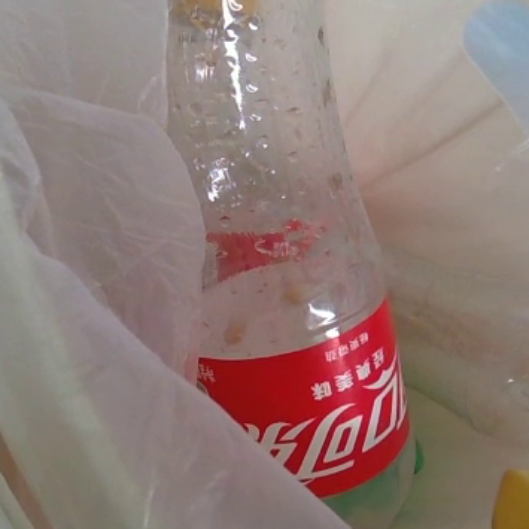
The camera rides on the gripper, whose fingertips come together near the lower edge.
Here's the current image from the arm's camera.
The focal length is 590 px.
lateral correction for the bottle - Right
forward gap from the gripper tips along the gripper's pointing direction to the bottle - 52 millimetres
